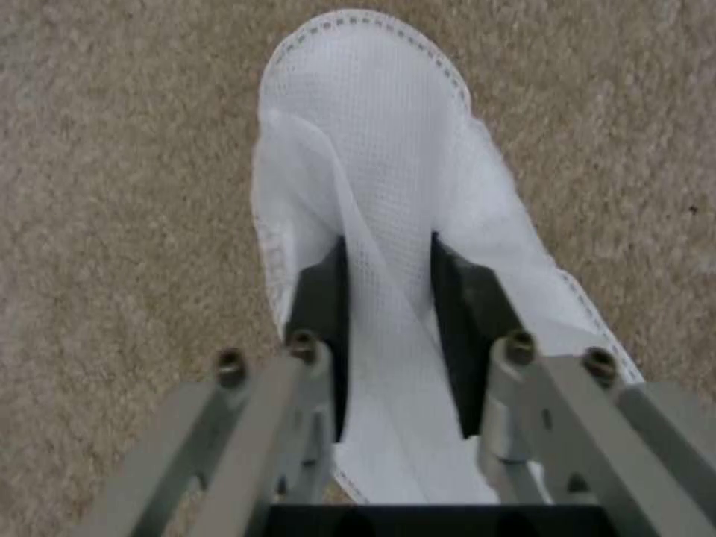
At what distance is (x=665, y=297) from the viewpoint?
14.4cm

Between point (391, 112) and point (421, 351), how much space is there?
0.060 metres

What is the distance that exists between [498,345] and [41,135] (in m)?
0.146

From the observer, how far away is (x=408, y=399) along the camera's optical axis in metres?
0.129

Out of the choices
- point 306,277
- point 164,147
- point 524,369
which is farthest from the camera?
point 164,147

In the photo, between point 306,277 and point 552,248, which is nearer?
point 306,277

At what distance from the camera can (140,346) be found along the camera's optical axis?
0.427 feet

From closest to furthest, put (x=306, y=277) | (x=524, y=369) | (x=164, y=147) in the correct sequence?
(x=524, y=369), (x=306, y=277), (x=164, y=147)

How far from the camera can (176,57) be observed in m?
0.117

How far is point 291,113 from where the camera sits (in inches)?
4.46

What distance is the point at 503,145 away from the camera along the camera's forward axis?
129 mm

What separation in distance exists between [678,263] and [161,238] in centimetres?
19.5

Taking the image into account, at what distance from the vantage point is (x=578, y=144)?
132 millimetres

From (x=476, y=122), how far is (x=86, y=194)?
0.437ft

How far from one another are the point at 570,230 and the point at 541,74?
44 millimetres

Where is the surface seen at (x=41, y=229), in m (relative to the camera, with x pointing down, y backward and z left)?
(-0.010, -0.122, 0.107)

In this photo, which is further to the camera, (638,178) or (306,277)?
(638,178)

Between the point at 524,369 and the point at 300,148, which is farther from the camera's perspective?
the point at 300,148

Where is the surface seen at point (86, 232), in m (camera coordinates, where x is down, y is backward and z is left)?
(-0.009, -0.123, 0.093)

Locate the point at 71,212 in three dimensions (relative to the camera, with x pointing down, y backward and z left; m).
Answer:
(-0.014, -0.122, 0.097)

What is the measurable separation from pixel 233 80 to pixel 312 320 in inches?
2.80

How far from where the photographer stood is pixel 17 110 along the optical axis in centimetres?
11.6

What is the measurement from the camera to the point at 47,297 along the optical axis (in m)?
0.125
